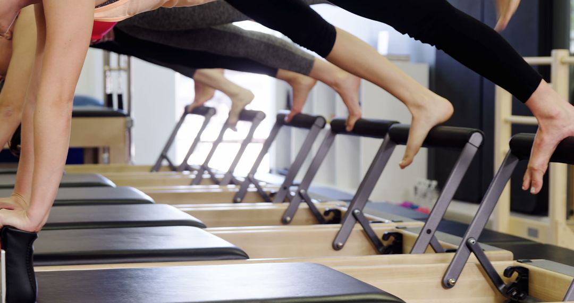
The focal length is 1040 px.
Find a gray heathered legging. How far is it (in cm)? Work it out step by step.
Pixel: (230, 44)
Endpoints: (116, 26), (313, 58)
Size in the image = sqrt((313 - 116)^2 + (58 - 26)^2) = 200 px
Real size: about 72.0 cm
Distance = focal length * real size / size in the image = 1040 * 72.0 / 200 = 374.4 cm
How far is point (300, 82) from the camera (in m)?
3.995
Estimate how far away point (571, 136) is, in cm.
250.2
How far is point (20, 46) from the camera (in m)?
2.623
